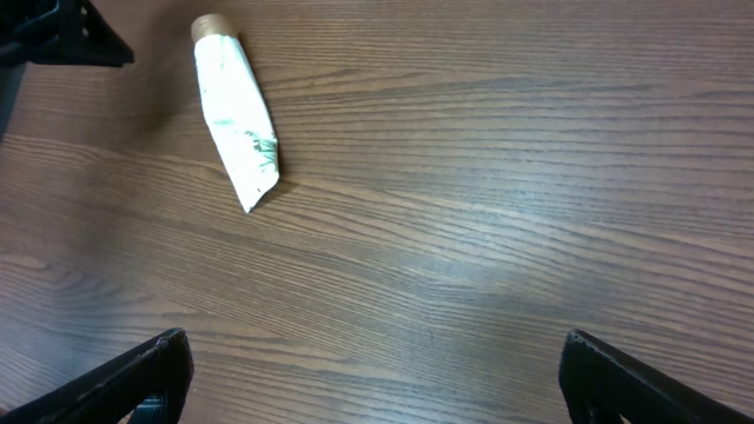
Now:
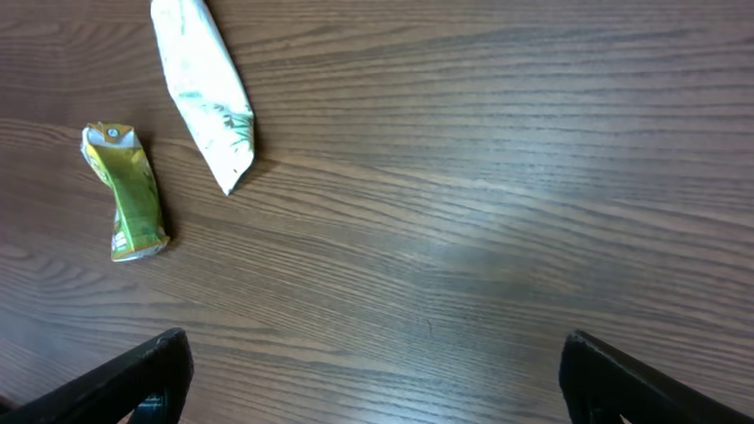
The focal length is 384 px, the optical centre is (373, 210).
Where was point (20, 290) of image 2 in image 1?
[34, 300]
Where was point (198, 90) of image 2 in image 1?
[231, 118]
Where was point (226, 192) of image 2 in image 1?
[247, 210]
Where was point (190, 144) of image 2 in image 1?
[216, 166]
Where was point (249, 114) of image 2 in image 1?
[274, 141]
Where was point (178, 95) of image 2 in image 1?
[213, 122]
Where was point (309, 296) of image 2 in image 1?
[319, 307]
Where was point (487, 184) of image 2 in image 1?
[484, 207]
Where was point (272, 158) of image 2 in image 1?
[292, 180]
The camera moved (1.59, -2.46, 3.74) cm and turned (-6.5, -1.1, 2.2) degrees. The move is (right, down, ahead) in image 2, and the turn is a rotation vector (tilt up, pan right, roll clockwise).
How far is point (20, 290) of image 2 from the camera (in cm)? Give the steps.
In image 1: (34, 300)
Lens distortion: small
Corrected for the turn = (34, 300) rotated by (6.5, 1.1, -2.2) degrees = (57, 266)
Disparity in x = 57 - 20 = 37 px
Pixels from centre = 57 - 373 = -316 px
Depth = (focal length * move right - pixels from centre * move ahead) / disparity = (384 * 1.59 - (-316) * 3.74) / 37 = (610.56 - (-1181.84)) / 37 = 1792.4 / 37 = 48.4 cm
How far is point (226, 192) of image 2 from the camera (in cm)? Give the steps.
In image 1: (247, 210)
Lens distortion: small
Corrected for the turn = (247, 210) rotated by (6.5, 1.1, -2.2) degrees = (254, 171)
Disparity in x = 254 - 226 = 28 px
Pixels from centre = 254 - 373 = -119 px
Depth = (focal length * move right - pixels from centre * move ahead) / disparity = (384 * 1.59 - (-119) * 3.74) / 28 = (610.56 - (-445.06)) / 28 = 1055.62 / 28 = 37.7 cm
